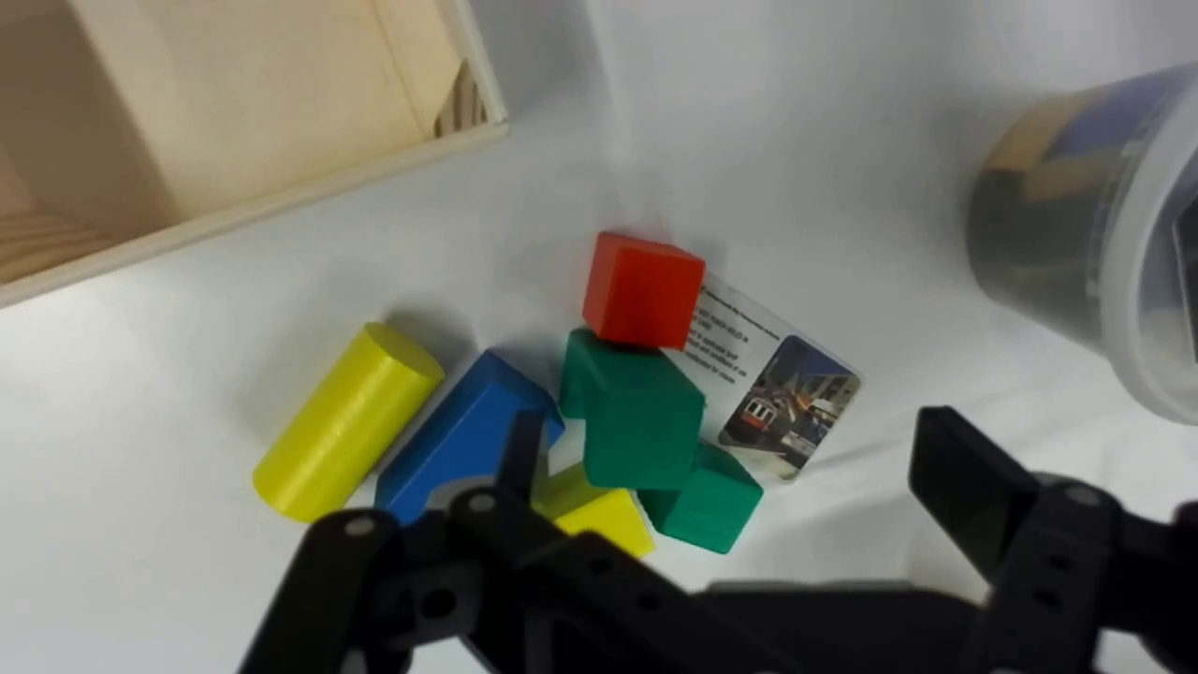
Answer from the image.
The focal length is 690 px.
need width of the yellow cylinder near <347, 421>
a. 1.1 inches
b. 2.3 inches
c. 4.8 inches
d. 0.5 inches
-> a. 1.1 inches
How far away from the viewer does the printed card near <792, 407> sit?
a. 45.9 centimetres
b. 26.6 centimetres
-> b. 26.6 centimetres
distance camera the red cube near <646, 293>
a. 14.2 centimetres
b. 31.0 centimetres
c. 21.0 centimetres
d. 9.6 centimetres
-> c. 21.0 centimetres
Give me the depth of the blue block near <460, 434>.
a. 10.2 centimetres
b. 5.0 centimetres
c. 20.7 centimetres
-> c. 20.7 centimetres
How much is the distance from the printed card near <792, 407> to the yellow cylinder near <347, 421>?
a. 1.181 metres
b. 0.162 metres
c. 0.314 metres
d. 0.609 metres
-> b. 0.162 metres
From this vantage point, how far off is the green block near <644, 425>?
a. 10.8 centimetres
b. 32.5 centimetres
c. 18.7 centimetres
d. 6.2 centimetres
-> c. 18.7 centimetres
